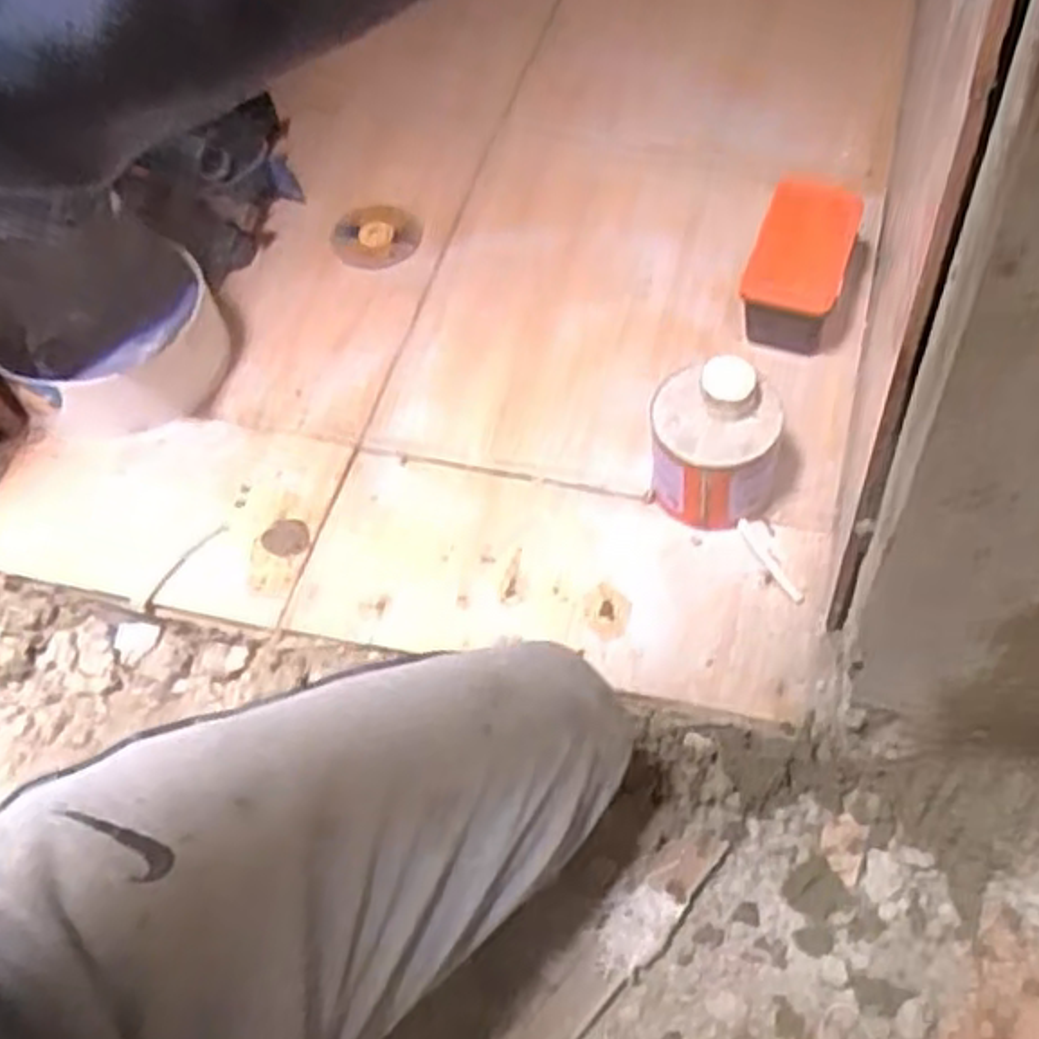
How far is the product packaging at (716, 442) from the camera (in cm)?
84.4
